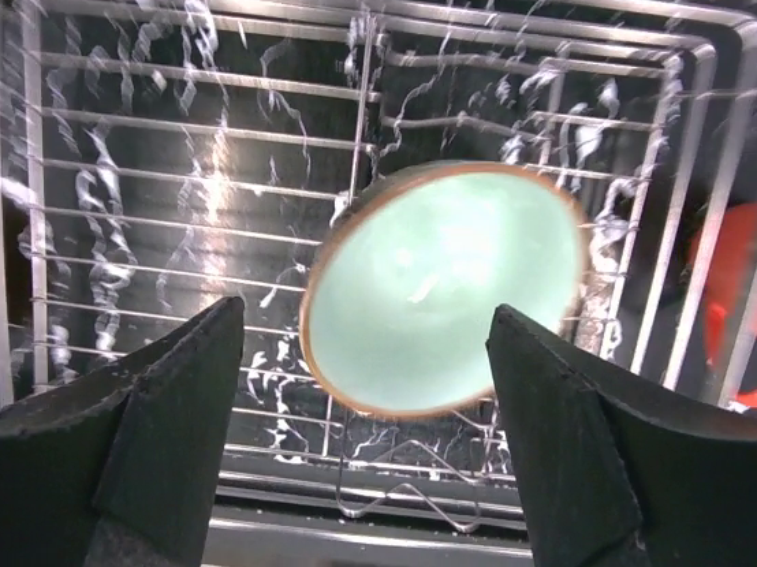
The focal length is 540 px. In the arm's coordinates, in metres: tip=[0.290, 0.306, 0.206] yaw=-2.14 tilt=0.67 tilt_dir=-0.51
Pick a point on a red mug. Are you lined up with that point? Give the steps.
Red mug: at (744, 220)
Where the gripper would land if lowered vertically: (371, 265)
Error right in the picture ~ 0.218 m
Error up in the picture ~ -0.001 m
Picture right, in the arm's axes = (cos(yaw), sin(yaw)) = (cos(-2.14), sin(-2.14)) = (-0.539, -0.842)
Picture up, in the arm's axes = (-sin(yaw), cos(yaw)) = (0.842, -0.539)
Move = error right * picture right + error up * picture up = 0.218 * (-0.539, -0.842) + (-0.001) * (0.842, -0.539) = (-0.118, -0.183) m
New position = tip + move = (0.290, 0.306) + (-0.118, -0.183) = (0.172, 0.123) m
Distance to move = sqrt((-0.118)**2 + (-0.183)**2) = 0.218 m
Lined up (within 0.02 m)? 0.218 >= 0.02, so no
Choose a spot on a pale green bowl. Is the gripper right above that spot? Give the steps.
Pale green bowl: at (443, 242)
Where the gripper would land if lowered vertically: (371, 265)
Error right in the picture ~ 0.029 m
Error up in the picture ~ 0.005 m
Picture right, in the arm's axes = (cos(yaw), sin(yaw)) = (cos(-2.14), sin(-2.14)) = (-0.539, -0.842)
Picture up, in the arm's axes = (-sin(yaw), cos(yaw)) = (0.842, -0.539)
Move = error right * picture right + error up * picture up = 0.029 * (-0.539, -0.842) + 0.005 * (0.842, -0.539) = (-0.011, -0.027) m
New position = tip + move = (0.290, 0.306) + (-0.011, -0.027) = (0.279, 0.279) m
Distance to move = sqrt((-0.011)**2 + (-0.027)**2) = 0.029 m
Lined up (within 0.02 m)? 0.029 >= 0.02, so no
